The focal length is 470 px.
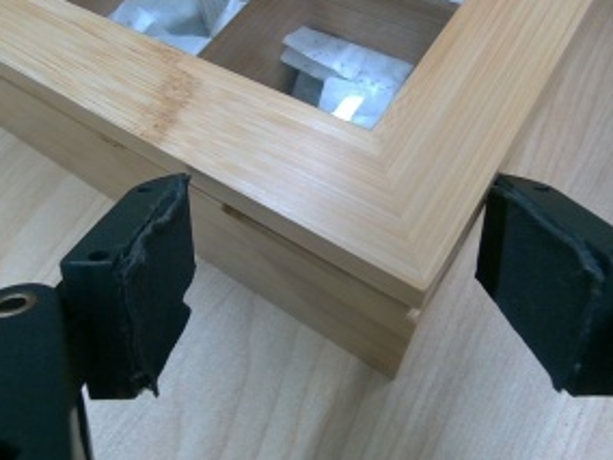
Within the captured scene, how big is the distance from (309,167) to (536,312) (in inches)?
1.84

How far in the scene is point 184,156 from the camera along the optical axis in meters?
0.093

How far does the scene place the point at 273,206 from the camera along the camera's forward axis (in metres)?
0.084

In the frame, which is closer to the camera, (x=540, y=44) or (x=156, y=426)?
(x=540, y=44)

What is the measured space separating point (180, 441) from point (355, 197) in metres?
0.116

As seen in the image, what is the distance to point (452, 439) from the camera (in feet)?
0.482

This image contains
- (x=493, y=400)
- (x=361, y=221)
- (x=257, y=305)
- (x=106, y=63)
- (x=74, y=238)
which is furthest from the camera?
(x=74, y=238)

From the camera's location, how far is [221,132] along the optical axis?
9.4cm

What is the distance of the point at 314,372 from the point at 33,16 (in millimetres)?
135

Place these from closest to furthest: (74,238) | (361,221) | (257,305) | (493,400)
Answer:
(361,221) → (493,400) → (257,305) → (74,238)

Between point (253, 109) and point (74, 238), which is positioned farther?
point (74, 238)

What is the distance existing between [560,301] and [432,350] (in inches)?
3.61

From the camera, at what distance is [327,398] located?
156 mm

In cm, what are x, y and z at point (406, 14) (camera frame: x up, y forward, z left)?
(6.1, 13.1, -2.9)

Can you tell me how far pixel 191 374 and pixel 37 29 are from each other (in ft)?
0.379

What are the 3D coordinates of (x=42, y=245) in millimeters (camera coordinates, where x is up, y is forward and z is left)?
(-6, 194, 110)

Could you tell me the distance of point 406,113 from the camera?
8.9cm

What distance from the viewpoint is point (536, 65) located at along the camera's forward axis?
89mm

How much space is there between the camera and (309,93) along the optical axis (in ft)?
0.508

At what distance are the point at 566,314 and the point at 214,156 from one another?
67 millimetres

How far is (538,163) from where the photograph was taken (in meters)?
0.185

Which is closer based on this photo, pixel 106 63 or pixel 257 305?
pixel 106 63

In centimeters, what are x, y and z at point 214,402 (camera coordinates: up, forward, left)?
(-5.8, 15.9, 3.1)
